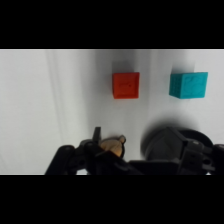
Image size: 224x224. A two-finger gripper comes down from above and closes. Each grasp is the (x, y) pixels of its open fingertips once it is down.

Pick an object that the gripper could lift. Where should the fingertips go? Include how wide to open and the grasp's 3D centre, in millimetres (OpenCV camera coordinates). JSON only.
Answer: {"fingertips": [[109, 85], [140, 85]], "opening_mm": 77, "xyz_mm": [30, -69, 294]}

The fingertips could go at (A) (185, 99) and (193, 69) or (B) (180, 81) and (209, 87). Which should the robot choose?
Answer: A

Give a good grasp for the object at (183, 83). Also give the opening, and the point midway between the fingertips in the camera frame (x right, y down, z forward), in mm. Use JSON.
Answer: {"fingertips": [[184, 102], [186, 67]], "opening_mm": 85, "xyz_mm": [178, -69, 297]}

